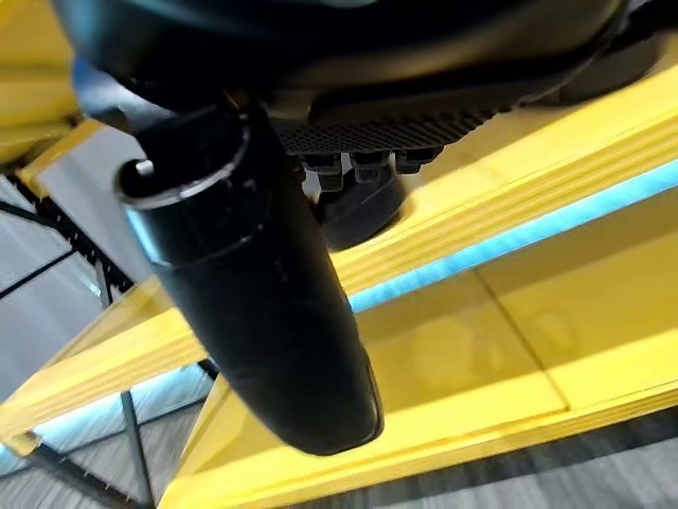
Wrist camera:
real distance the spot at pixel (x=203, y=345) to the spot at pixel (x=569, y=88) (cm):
43.5
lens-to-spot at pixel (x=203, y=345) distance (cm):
6.5
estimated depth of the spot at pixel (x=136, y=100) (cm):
5.0
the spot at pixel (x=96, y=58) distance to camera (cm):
4.7
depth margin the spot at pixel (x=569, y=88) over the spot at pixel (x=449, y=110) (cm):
27.6
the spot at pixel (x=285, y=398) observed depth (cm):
6.8
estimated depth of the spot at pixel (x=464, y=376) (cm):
55.6
